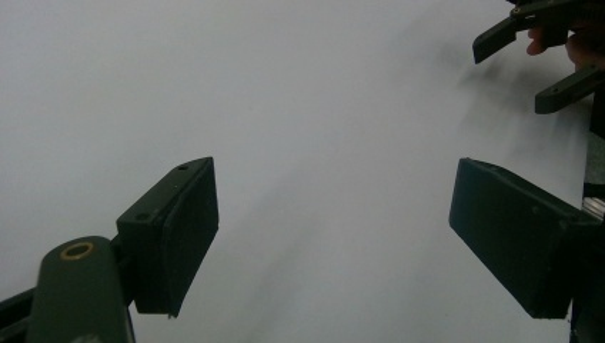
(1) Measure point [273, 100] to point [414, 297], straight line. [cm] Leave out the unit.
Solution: 17.0
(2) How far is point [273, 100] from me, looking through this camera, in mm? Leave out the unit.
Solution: 245
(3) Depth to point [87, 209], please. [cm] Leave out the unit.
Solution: 17.4
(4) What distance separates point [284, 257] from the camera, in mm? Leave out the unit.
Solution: 179
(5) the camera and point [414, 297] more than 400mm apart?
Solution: No.
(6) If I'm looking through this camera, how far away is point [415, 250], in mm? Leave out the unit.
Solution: 197
